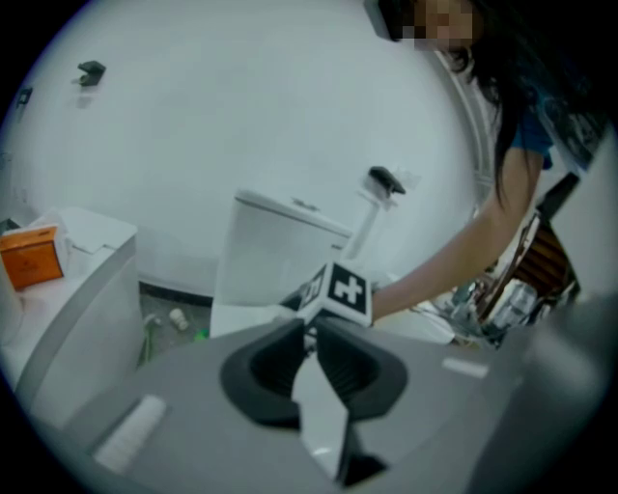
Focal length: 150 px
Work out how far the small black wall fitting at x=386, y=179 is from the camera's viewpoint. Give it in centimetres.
76.3 centimetres.
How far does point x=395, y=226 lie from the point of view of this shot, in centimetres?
104.3 centimetres.
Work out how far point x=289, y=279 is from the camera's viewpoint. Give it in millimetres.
421 millimetres.
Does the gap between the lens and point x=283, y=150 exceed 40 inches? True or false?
False.
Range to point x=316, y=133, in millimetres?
578 millimetres.
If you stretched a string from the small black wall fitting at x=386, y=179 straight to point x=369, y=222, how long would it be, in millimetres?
288 millimetres.
